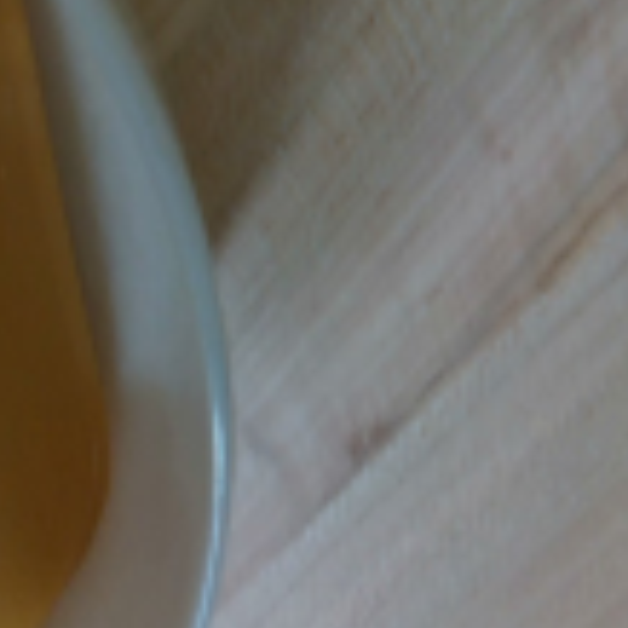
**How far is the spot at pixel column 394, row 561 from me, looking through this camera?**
15.8cm, roughly.

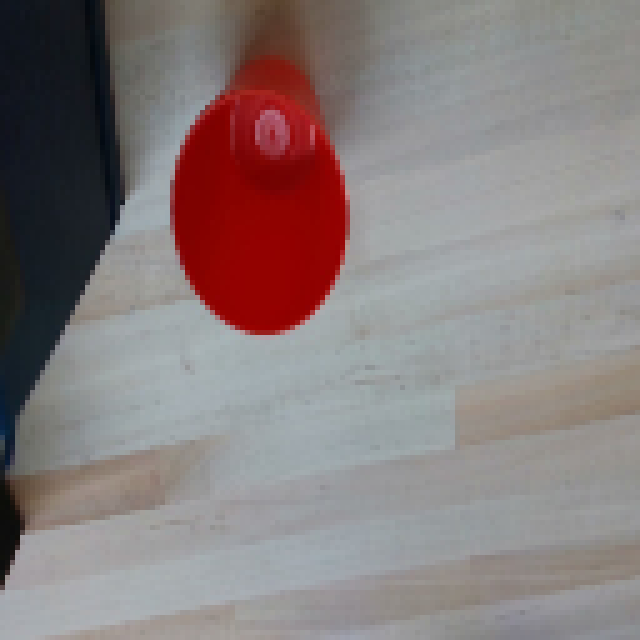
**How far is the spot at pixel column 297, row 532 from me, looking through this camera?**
43.1cm, roughly.

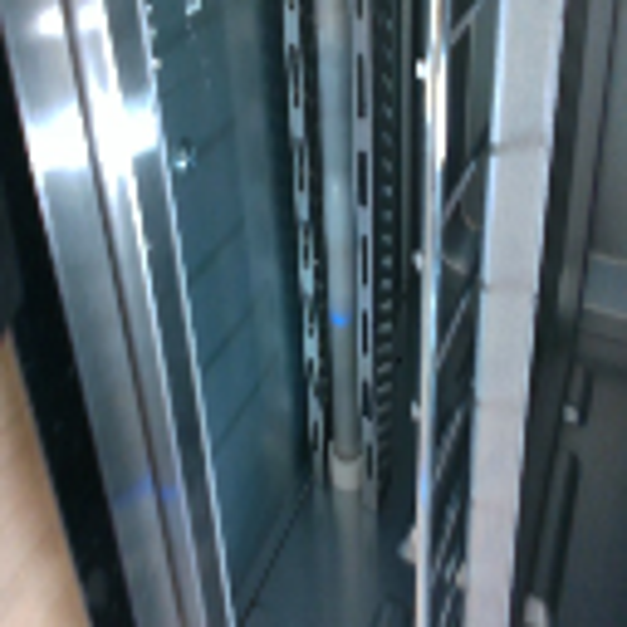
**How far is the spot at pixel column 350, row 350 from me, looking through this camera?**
25.0cm, roughly.

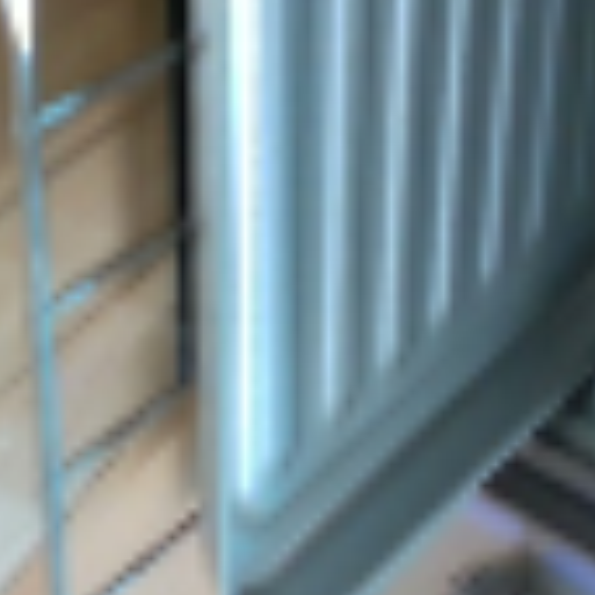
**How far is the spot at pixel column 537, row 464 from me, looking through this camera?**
32.6cm, roughly.

